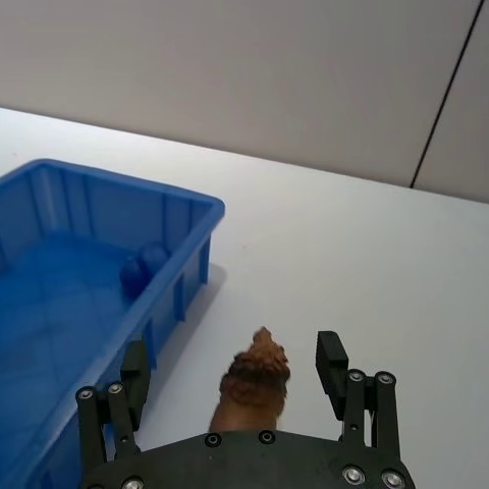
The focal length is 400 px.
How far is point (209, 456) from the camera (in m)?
0.098
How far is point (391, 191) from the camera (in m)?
0.519
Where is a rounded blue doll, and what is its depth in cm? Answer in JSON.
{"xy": [144, 267], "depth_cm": 30.1}
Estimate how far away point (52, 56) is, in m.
0.584
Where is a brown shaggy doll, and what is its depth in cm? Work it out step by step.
Pixel: (254, 382)
Edge pixels: (224, 376), (287, 392)
Size in the image = √((287 − 224)² + (392 − 376)²) = 65 px
True size ≈ 3.3 cm
Depth = focal length × true size / size in the image = 400 × 3.3 / 65 = 20.3 cm
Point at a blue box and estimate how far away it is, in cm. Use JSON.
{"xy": [131, 182], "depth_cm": 33.0}
